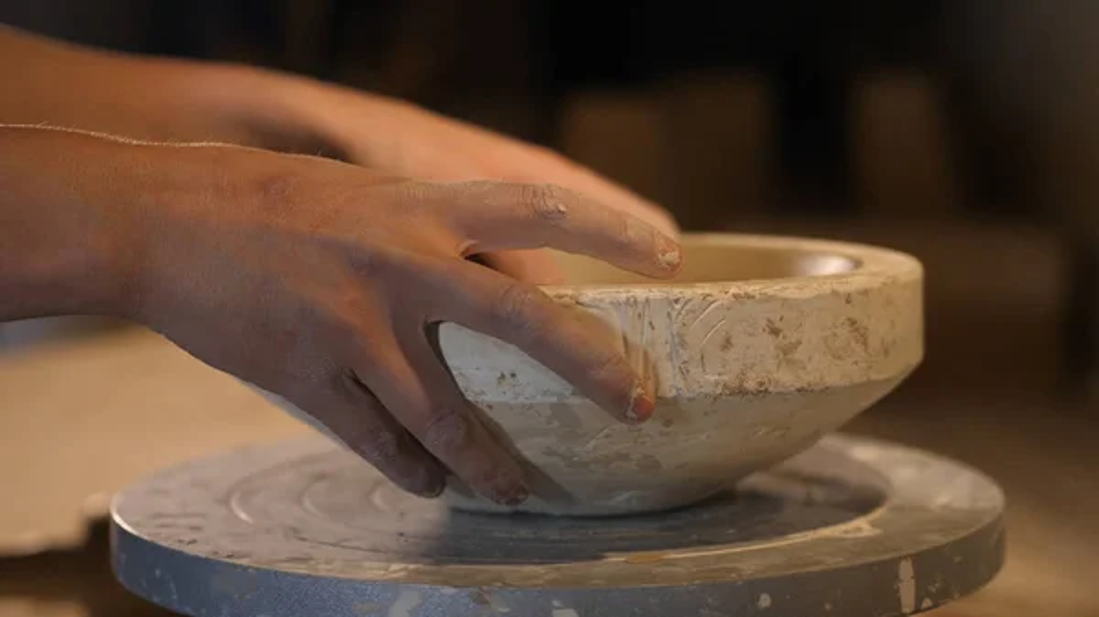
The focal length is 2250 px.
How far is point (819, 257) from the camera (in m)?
0.897
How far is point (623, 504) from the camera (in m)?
0.805
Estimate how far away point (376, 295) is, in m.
0.726
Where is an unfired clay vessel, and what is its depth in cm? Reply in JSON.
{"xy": [704, 367], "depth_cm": 74.1}
